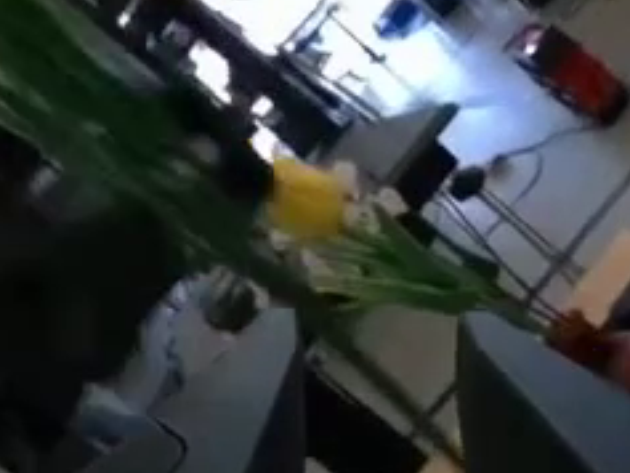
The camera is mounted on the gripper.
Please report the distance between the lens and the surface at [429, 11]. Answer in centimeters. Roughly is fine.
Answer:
509cm
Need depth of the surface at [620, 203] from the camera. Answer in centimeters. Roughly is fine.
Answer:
270cm
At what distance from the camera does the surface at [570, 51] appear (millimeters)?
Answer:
3160mm
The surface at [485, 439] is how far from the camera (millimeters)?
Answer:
92mm
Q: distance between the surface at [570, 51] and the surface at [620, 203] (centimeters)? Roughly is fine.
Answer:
74cm
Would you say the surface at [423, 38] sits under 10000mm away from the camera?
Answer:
Yes
